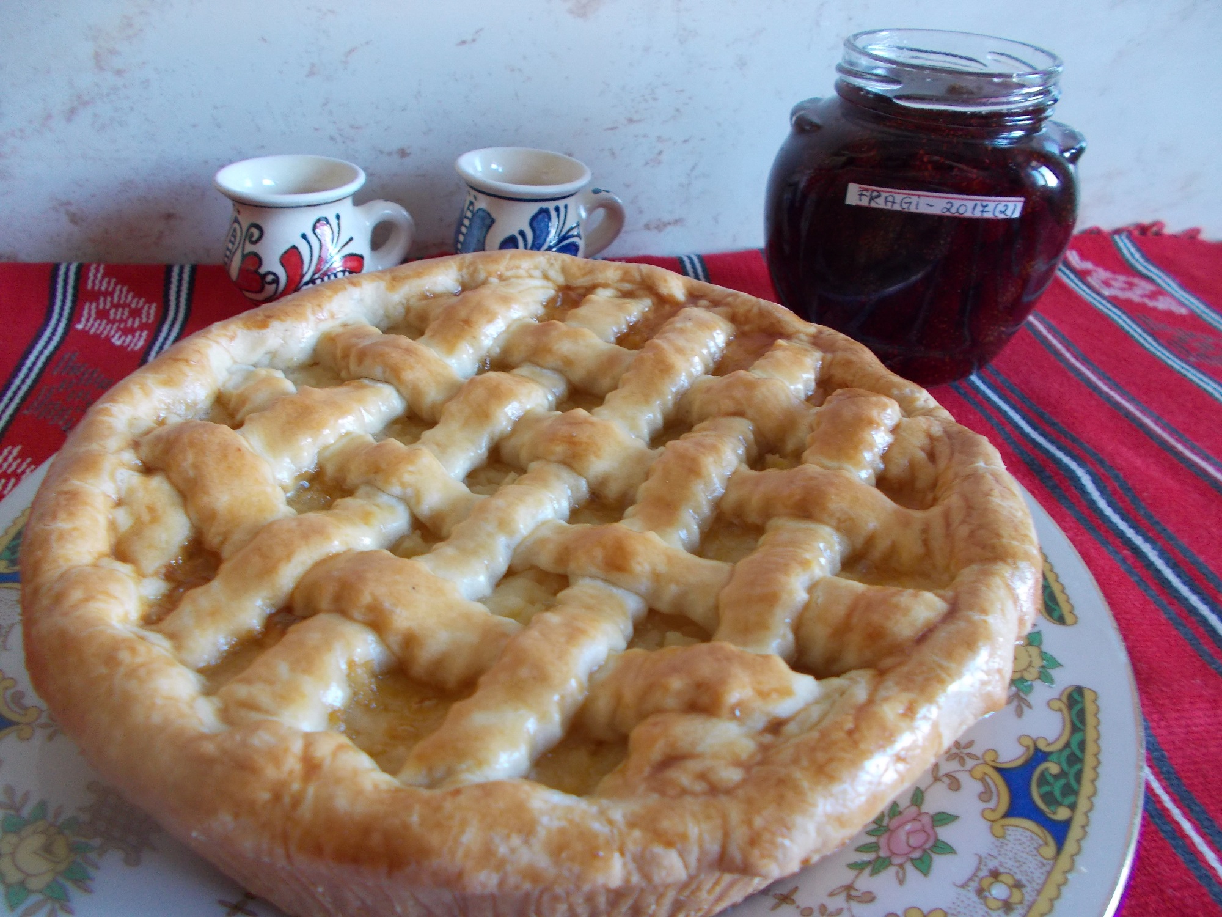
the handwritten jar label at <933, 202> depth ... 17 inches
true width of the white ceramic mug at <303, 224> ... 3 inches
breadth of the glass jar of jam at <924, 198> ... 5 inches
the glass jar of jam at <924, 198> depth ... 17 inches
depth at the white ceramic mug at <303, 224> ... 19 inches
